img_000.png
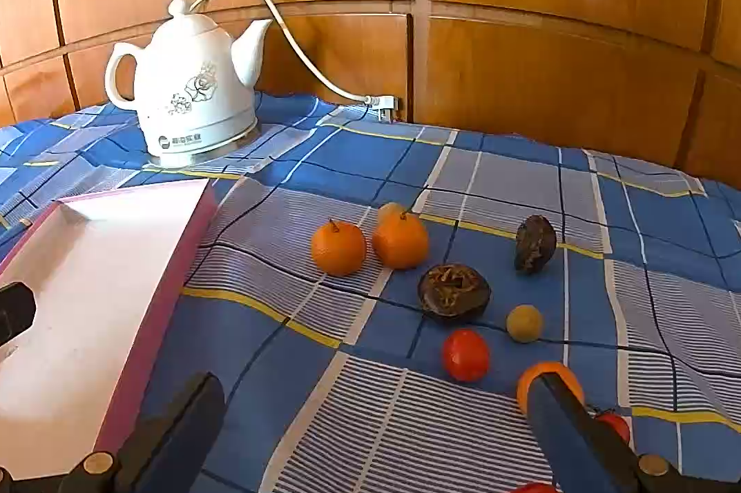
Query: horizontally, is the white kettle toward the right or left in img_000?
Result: left
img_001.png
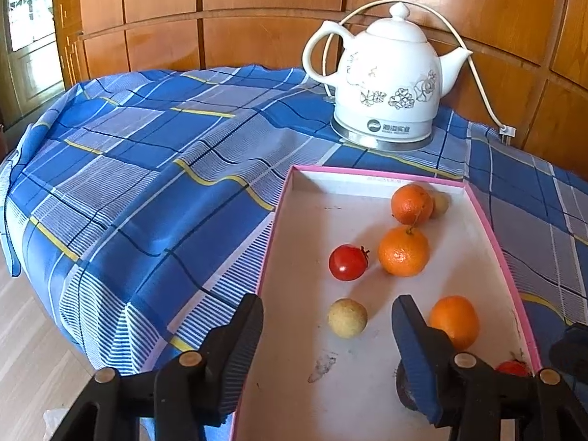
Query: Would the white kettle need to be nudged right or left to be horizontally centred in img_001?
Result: left
